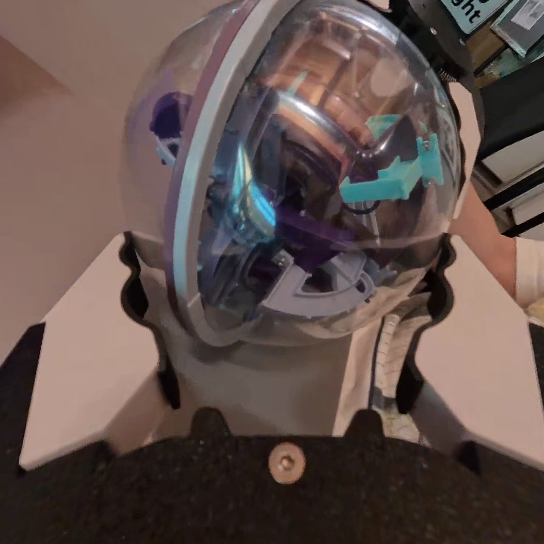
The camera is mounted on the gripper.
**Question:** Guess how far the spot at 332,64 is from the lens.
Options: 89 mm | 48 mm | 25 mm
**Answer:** 89 mm

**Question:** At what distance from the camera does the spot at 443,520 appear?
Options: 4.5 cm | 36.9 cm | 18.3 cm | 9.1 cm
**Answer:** 4.5 cm

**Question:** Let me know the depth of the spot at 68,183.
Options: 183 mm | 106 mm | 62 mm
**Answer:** 183 mm

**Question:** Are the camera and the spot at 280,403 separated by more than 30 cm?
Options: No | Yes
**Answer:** No

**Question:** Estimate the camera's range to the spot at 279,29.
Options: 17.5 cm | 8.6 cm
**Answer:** 8.6 cm

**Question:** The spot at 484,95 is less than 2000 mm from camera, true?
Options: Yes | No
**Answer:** Yes

